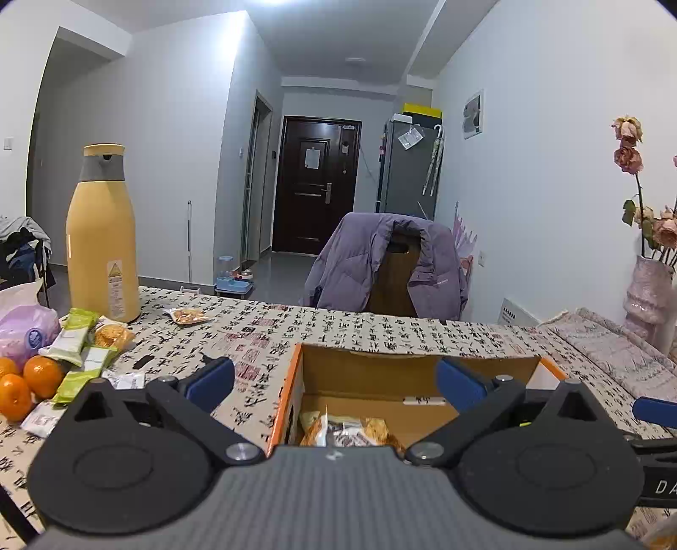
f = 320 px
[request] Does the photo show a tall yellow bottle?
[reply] yes
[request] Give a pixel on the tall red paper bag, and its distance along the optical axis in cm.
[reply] not in this picture
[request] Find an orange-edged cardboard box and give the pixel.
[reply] column 423, row 372
